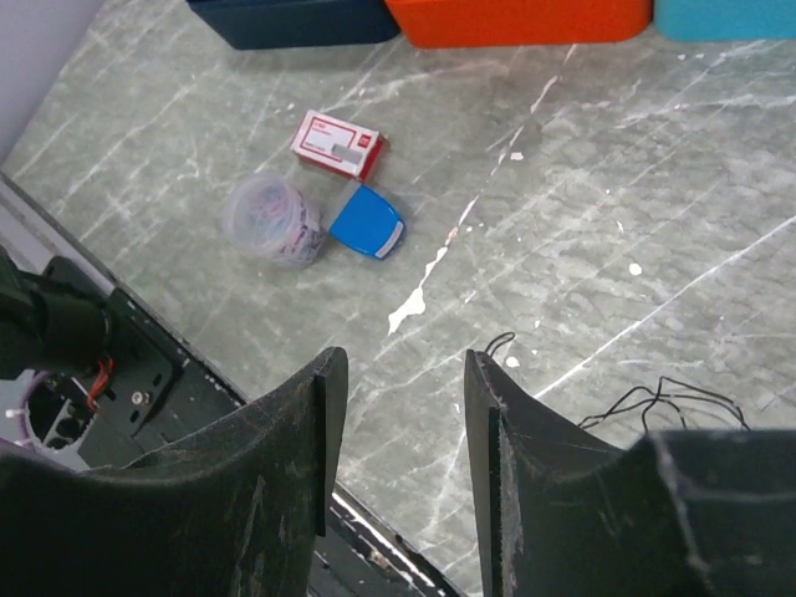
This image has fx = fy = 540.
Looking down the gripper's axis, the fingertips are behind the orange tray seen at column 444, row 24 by 32 cm.
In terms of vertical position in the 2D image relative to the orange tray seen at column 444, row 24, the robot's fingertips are further down.
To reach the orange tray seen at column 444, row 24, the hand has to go right.
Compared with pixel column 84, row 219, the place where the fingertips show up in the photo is lower.
